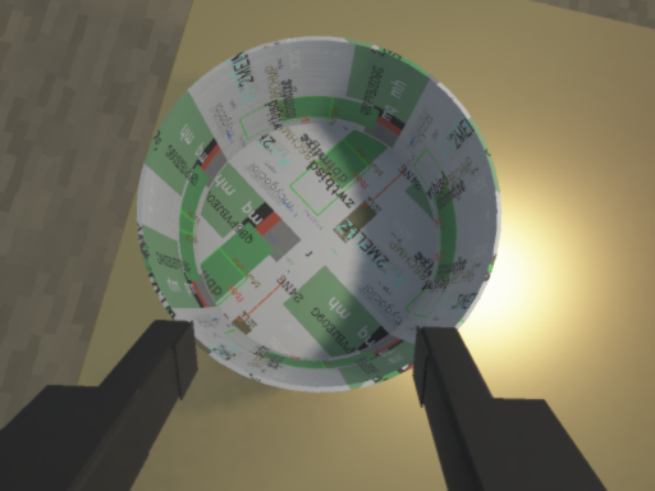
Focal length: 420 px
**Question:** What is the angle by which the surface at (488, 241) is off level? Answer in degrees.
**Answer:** 90 degrees

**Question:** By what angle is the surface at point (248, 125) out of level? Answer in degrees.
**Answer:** 87 degrees

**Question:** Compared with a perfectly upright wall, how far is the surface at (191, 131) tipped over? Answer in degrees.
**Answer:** 0 degrees

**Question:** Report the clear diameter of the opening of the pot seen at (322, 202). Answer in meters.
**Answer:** 0.240 m

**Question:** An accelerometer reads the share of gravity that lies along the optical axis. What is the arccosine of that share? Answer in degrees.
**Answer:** 9 degrees

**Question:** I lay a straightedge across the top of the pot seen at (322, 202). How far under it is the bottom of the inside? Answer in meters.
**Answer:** 0.129 m

